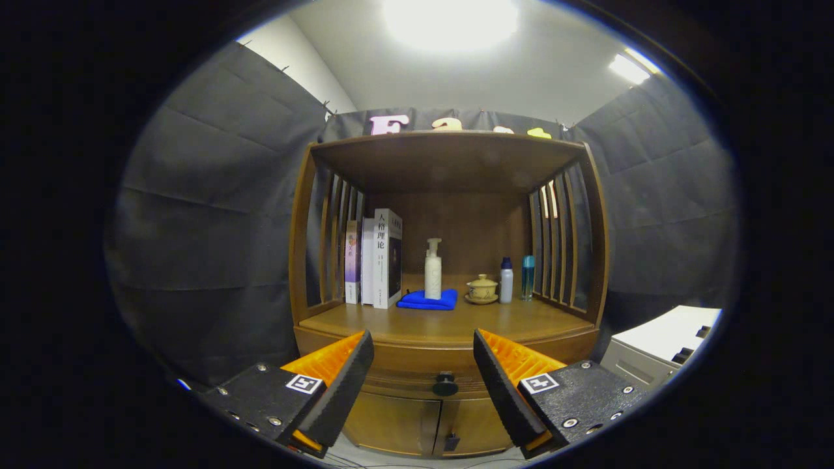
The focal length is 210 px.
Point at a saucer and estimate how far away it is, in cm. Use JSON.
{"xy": [487, 300], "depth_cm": 49.7}
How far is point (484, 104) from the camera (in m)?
1.884
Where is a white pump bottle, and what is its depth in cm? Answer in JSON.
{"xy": [432, 261], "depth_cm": 53.7}
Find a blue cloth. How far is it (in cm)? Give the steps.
Location: (415, 300)
Edge pixels: (401, 299), (456, 299)
Span in the image = 456 - 401 = 55 px
Actual span ≈ 13.5 cm
Depth = focal length * actual span / span in the image = 210 * 13.5 / 55 = 51.5 cm
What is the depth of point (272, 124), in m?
0.784
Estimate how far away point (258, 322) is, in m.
0.689
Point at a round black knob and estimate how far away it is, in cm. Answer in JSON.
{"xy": [444, 388], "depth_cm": 24.0}
